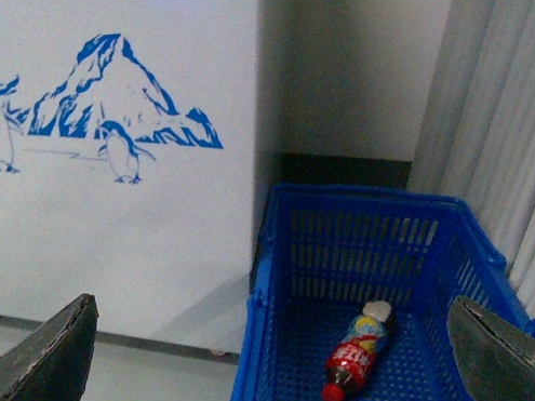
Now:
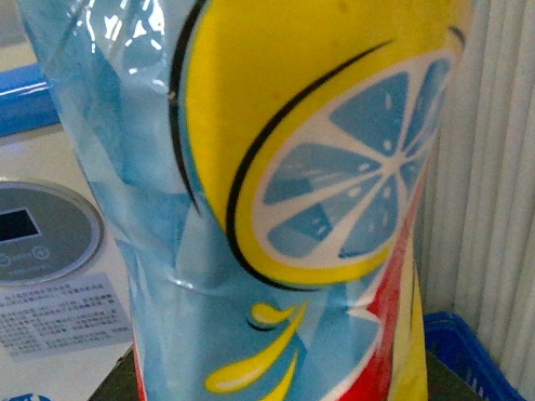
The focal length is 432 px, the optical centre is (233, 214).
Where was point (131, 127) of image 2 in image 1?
out of view
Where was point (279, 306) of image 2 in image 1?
out of view
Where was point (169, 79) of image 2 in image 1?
out of view
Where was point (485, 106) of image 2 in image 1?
out of view
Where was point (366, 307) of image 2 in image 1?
moved
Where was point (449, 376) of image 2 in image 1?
on the gripper
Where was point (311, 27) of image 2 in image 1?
out of view
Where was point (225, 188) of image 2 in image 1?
out of view
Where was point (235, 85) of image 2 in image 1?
out of view
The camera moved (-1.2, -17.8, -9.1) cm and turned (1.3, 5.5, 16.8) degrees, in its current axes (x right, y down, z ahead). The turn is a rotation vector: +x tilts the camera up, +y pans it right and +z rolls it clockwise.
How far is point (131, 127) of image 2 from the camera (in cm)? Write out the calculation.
Same point in image 1: out of view, so can't triangulate
Depth: about 5.6 cm
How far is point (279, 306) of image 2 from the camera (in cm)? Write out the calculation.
Same point in image 1: out of view, so can't triangulate
Depth: about 6.0 cm
